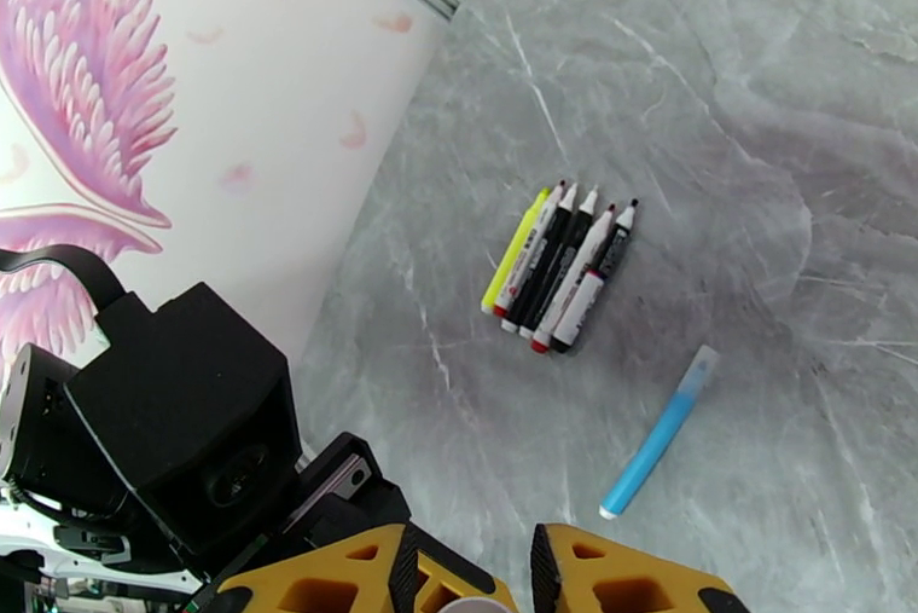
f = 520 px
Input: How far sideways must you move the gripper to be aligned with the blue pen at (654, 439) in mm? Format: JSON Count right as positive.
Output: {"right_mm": 117}
